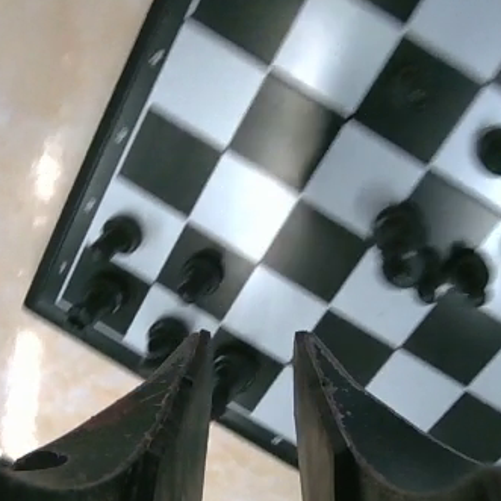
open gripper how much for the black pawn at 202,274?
Roughly 1.5 centimeters.
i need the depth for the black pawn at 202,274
Roughly 22.5 centimeters.
